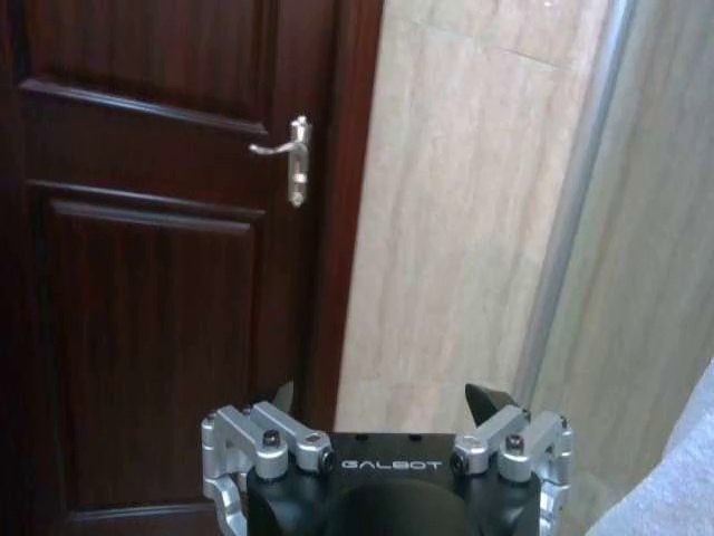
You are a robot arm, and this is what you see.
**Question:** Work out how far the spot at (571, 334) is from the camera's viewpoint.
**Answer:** I'd say 40.2 inches.

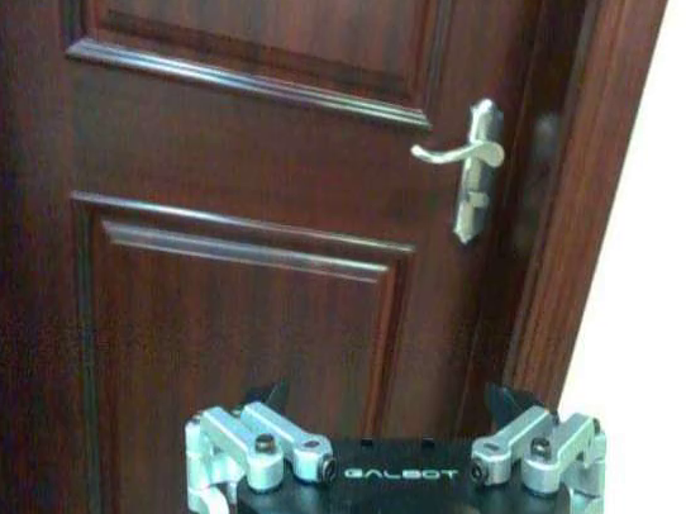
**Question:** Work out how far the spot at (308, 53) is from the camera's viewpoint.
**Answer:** I'd say 20.8 inches.

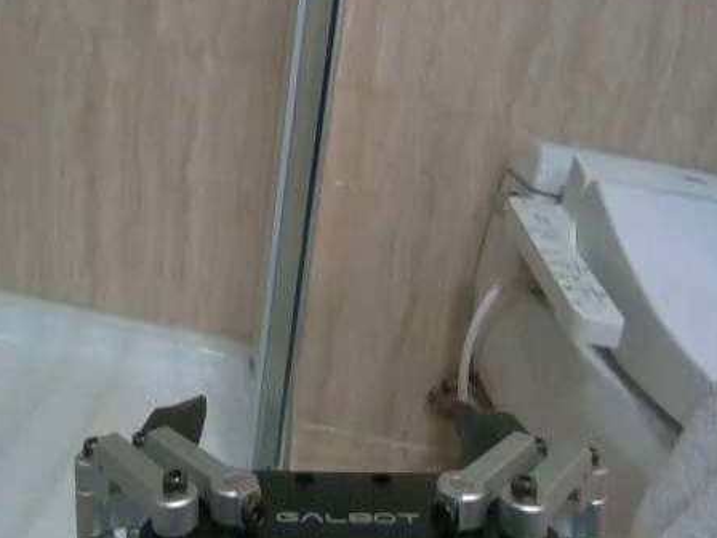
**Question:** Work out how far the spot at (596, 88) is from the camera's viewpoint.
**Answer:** I'd say 43.7 inches.

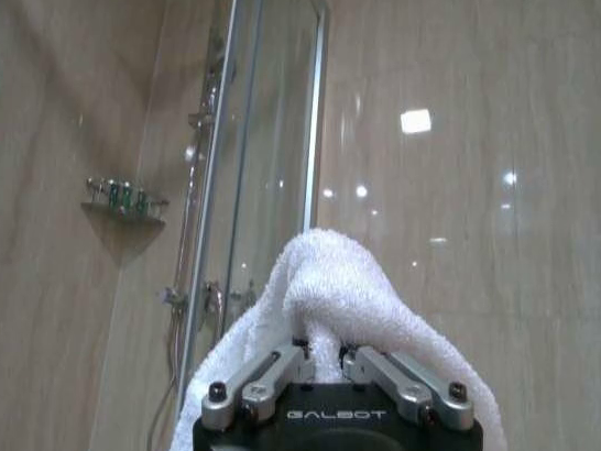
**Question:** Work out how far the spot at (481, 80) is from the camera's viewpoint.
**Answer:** I'd say 41.7 inches.

